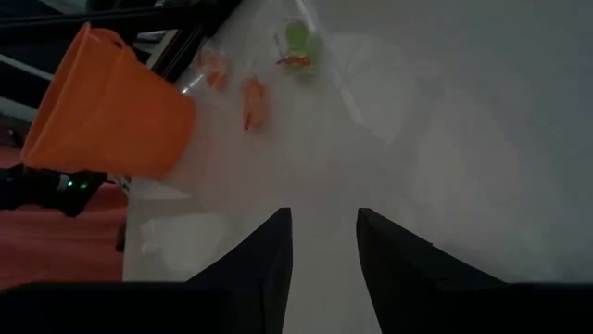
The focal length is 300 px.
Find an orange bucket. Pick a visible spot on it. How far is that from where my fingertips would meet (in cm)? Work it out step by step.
Where the fingertips would meet: at (328, 220), depth ≈ 10.9 cm
Orange bucket: at (112, 126), depth ≈ 27.1 cm
Forward = object depth - fingertip depth = 27.1 - 10.9 = 16.2 cm
Right of the fingertips ≈ -17.9 cm
Down from the fingertips ≈ -5.6 cm
Distance = sqrt(forward^2 + right^2 + down^2) = sqrt(16.2^2 + (-17.9)^2 + (-5.6)^2) = 24.8 cm
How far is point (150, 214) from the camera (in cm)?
33.7
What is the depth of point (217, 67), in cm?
32.0
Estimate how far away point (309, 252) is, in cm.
18.0
